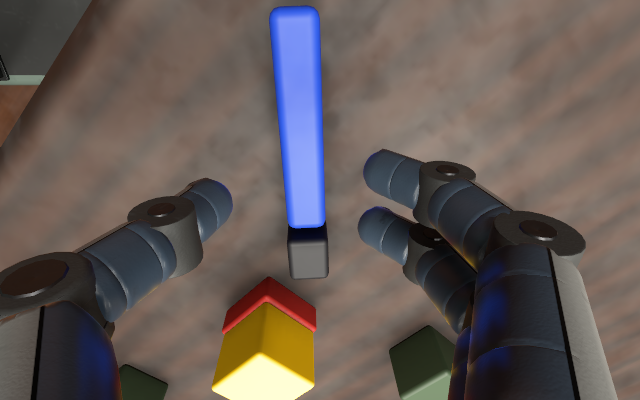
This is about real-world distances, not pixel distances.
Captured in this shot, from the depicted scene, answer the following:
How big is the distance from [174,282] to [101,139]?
0.124 m

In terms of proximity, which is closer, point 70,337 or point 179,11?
point 70,337

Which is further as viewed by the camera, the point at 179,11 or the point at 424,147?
the point at 424,147

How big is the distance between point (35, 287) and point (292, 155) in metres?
0.148

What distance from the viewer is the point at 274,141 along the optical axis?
0.229 m

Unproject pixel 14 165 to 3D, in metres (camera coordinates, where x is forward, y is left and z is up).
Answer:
(0.231, 0.204, 0.023)

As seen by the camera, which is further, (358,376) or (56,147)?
(358,376)

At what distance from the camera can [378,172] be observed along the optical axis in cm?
11.4

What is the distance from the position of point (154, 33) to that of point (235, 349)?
8.23 inches

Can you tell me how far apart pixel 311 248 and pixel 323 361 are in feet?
0.541

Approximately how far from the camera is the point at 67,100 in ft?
0.693

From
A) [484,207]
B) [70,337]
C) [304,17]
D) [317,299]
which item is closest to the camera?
[70,337]

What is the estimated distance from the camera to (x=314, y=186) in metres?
0.217

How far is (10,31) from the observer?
88.3 cm

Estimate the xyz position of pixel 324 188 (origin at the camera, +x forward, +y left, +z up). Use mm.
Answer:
(223, -3, 7)

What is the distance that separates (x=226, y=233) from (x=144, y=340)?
145mm

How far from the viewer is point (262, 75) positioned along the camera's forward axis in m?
0.208

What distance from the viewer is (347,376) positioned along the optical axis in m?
0.352

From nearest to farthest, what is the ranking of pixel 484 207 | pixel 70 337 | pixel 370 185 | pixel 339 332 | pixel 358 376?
1. pixel 70 337
2. pixel 484 207
3. pixel 370 185
4. pixel 339 332
5. pixel 358 376

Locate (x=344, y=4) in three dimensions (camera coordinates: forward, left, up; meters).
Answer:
(0.192, -0.014, 0.108)

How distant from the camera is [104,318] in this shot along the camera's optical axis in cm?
8.2

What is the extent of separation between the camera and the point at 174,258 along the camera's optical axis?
9.7cm

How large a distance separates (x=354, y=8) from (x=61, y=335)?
0.196 meters
